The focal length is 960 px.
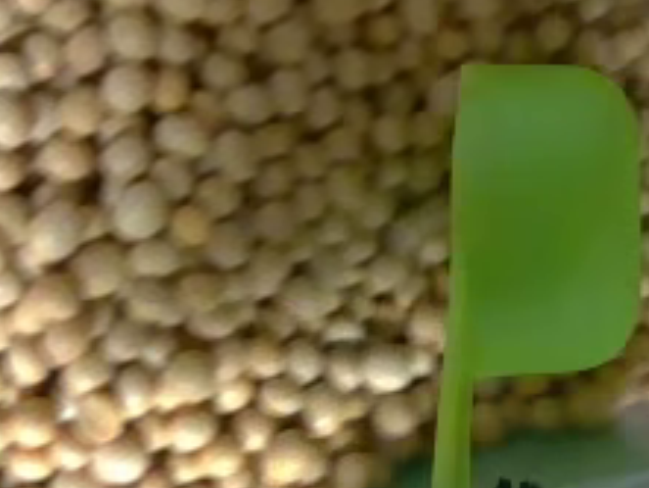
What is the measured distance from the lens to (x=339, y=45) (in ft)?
0.468

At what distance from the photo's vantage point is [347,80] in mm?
143

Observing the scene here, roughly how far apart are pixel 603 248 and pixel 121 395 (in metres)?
0.069

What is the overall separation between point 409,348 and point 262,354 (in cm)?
2.2

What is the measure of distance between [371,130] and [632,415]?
60 mm

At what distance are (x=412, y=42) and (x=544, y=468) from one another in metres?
0.067

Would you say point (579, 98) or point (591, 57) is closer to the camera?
point (579, 98)

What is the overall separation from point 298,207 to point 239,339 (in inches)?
0.83

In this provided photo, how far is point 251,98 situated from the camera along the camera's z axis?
5.54 inches

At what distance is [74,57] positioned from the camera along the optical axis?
0.134 metres

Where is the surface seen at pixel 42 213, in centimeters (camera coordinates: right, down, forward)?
(-3.7, -0.4, 13.3)

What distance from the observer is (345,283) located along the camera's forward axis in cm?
14.3

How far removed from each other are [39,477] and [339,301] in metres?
0.048

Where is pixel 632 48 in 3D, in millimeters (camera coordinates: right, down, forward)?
(47, -30, 142)

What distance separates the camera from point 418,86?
0.472 feet

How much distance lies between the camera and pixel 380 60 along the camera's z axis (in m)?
0.143

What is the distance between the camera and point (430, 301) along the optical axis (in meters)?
0.146

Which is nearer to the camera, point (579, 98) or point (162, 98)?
point (579, 98)

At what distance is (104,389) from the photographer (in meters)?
0.136

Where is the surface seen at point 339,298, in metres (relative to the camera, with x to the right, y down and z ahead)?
(0.003, 0.008, 0.143)
